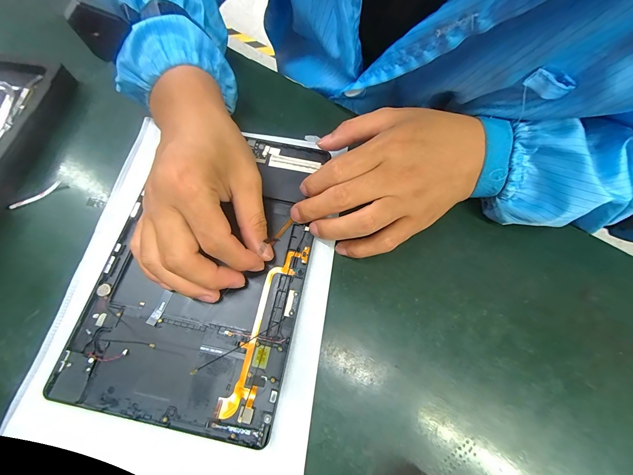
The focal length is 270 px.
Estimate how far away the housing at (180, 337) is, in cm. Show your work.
Opposite edges: (251, 133), (180, 431)
True size ~ 24.8 cm
Size in the image = sqrt((251 - 180)**2 + (431 - 133)**2) = 306 px
Distance = focal length * true size / size in the image = 270 * 24.8 / 306 = 21.9 cm
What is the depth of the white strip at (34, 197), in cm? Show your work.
Opposite edges: (10, 210), (61, 183)
True size ~ 5.0 cm
Size in the image = sqrt((61 - 10)**2 + (210 - 183)**2) = 58 px
Distance = focal length * true size / size in the image = 270 * 5.0 / 58 = 23.3 cm
